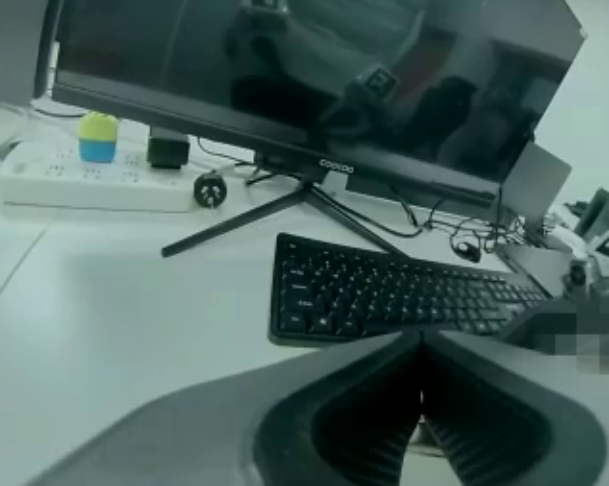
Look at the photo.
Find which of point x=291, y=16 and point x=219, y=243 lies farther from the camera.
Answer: point x=219, y=243
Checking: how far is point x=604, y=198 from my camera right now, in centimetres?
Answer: ~71.3 cm
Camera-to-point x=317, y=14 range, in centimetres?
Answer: ~23.1 cm
